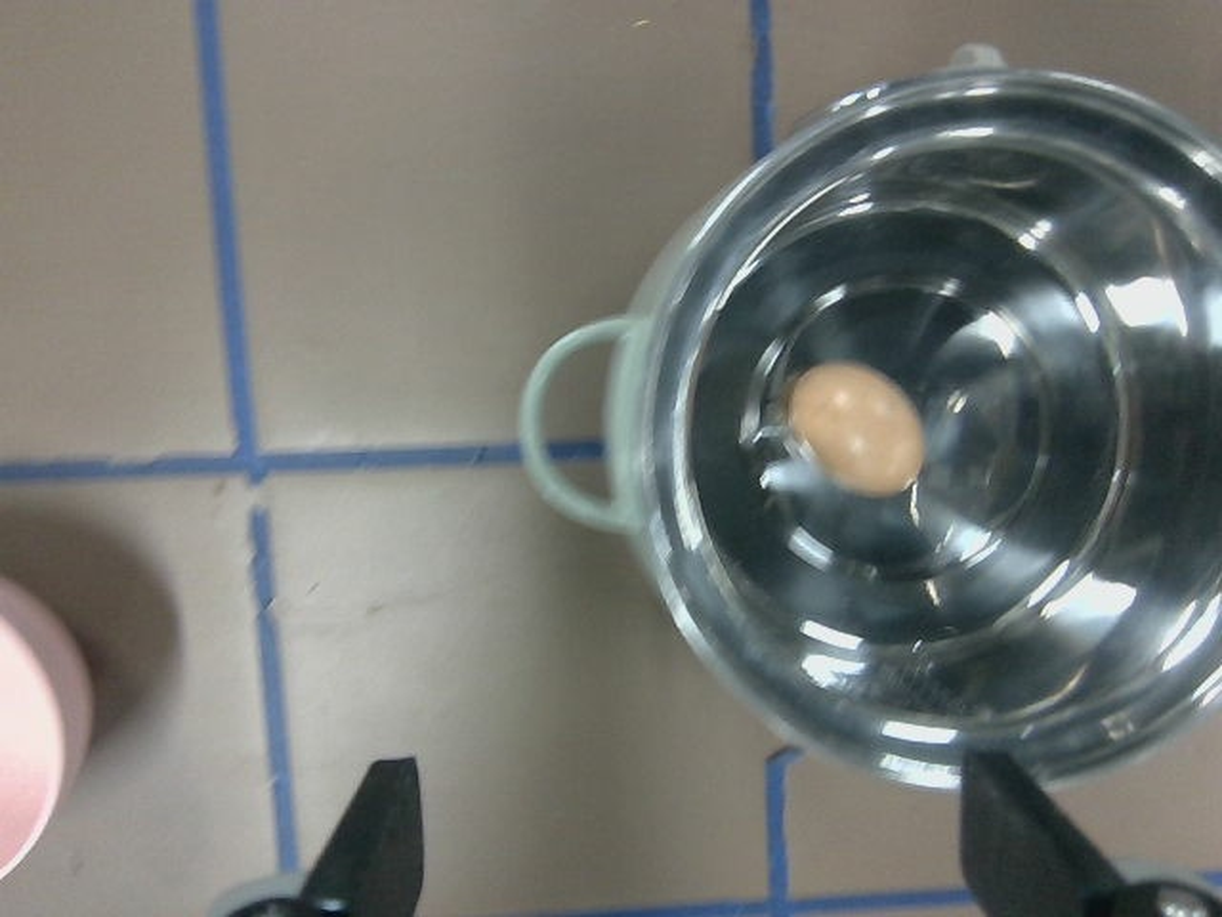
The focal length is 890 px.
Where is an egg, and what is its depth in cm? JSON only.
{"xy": [854, 419], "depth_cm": 34.0}
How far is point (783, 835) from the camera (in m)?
0.441
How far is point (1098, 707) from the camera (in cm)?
31.4
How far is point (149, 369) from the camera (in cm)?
40.2
